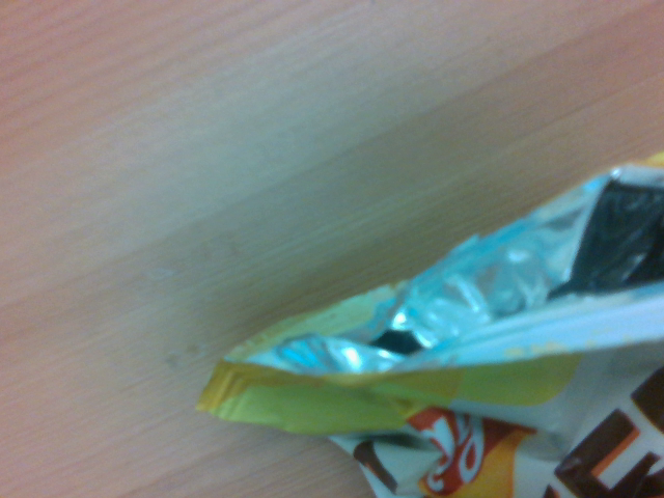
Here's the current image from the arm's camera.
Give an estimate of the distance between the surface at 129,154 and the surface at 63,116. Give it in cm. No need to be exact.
2 centimeters
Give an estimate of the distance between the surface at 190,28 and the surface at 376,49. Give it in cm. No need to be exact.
5 centimeters
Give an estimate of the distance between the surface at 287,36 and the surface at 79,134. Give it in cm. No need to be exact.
6 centimeters
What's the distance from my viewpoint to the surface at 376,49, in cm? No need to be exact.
17 centimeters
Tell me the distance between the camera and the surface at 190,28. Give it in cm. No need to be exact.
17 centimeters
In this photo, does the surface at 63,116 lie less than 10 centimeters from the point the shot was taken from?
No
